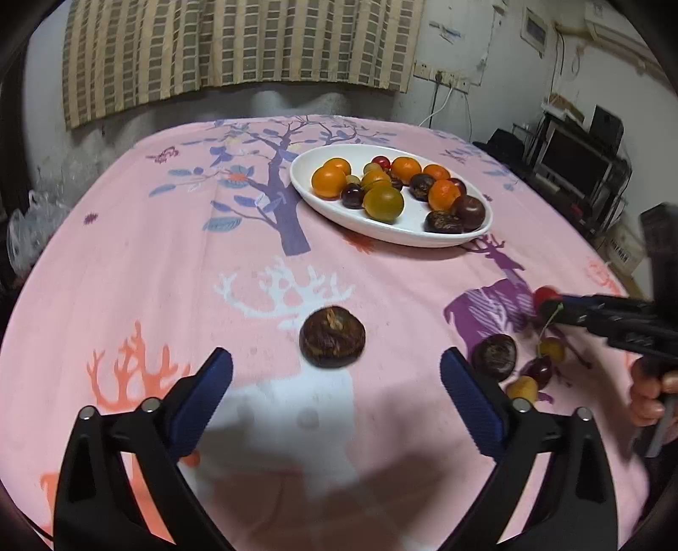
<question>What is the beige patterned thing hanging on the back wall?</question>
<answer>It is a curtain.</answer>
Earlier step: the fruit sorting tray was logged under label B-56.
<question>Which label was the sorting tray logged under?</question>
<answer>The sorting tray was logged under label B-56.</answer>
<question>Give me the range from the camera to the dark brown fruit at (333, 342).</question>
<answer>15.0 cm or so.</answer>
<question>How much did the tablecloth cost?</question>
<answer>Can't tell from the photo.</answer>
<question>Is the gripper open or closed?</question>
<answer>It is open.</answer>
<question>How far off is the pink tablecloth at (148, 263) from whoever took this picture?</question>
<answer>About 19.1 cm.</answer>
